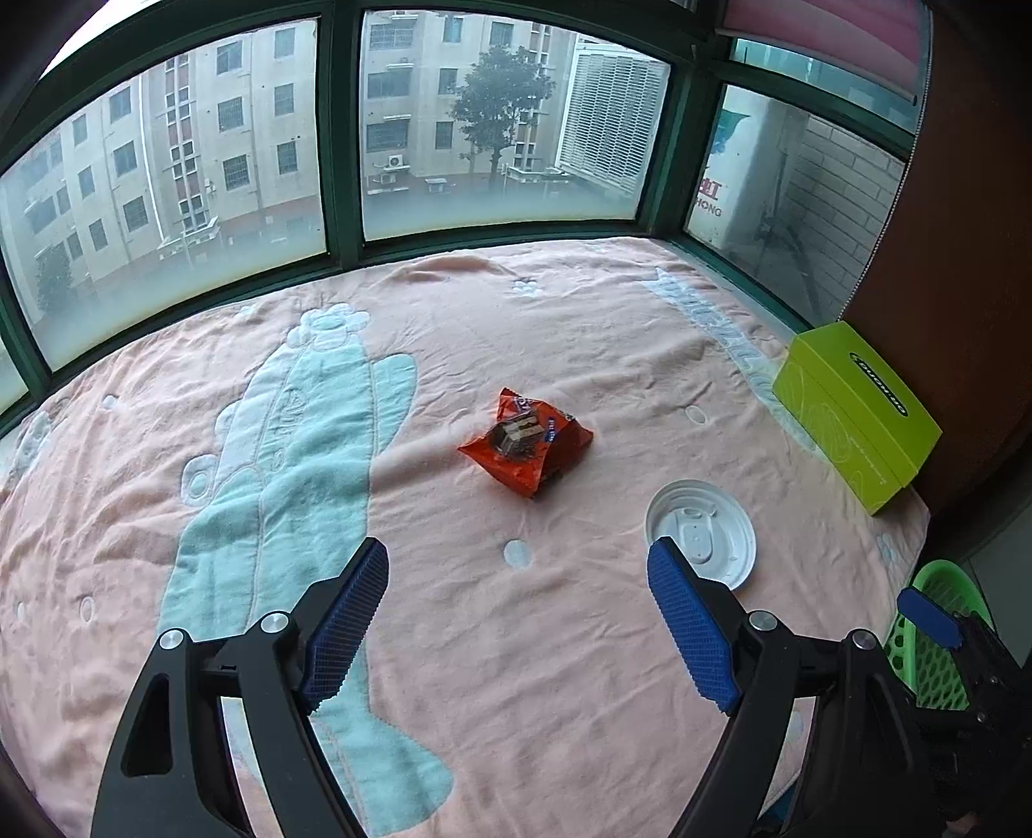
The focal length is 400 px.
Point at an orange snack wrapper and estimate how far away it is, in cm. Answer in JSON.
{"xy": [532, 443], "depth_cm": 29.1}
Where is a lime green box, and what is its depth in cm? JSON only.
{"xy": [843, 394], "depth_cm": 31.1}
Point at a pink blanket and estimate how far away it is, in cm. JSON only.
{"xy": [521, 653], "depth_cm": 21.8}
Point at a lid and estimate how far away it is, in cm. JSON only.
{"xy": [711, 528], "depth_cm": 28.0}
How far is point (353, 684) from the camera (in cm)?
19.1
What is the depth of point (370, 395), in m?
0.348
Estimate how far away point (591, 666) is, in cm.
21.5
